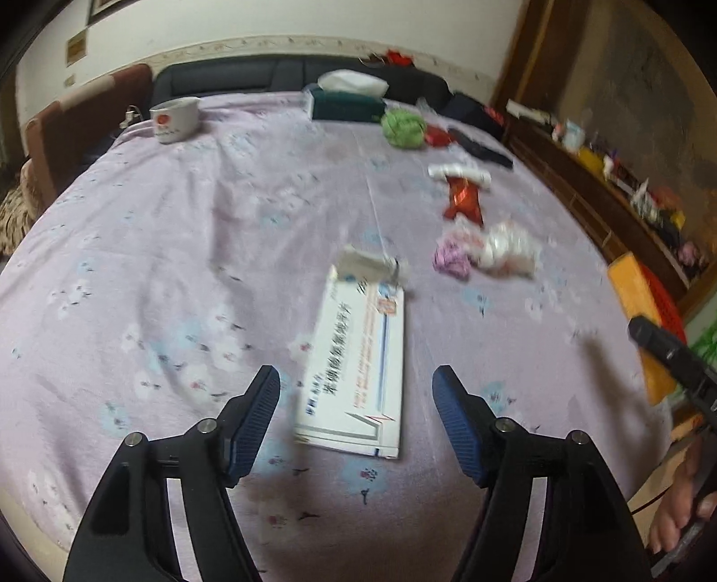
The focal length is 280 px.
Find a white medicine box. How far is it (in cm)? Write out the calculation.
Position in the image: (354, 363)
Edges: (313, 345), (403, 358)
Apparent span = √((403 − 313)² + (358 − 345)²) = 91 px
Real span ≈ 5.6 cm
Distance = focal length × real span ÷ apparent span = 280 × 5.6 ÷ 91 = 17.2 cm
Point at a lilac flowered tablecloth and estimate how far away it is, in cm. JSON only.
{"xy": [179, 224], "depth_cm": 20.4}
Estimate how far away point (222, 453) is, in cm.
6.3
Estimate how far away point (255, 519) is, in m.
0.094
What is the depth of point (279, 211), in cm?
23.7
